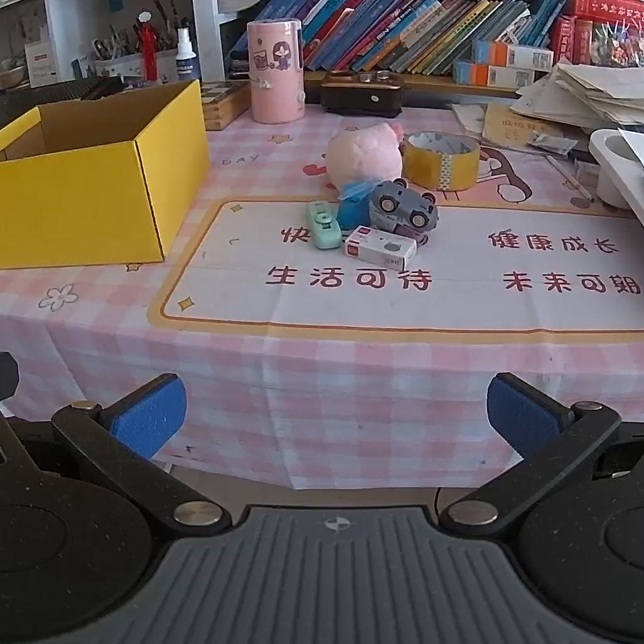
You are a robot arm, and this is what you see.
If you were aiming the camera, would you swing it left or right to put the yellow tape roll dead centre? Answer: right
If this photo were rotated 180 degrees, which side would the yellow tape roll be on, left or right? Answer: left
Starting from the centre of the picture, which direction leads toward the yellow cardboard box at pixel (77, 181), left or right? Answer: left
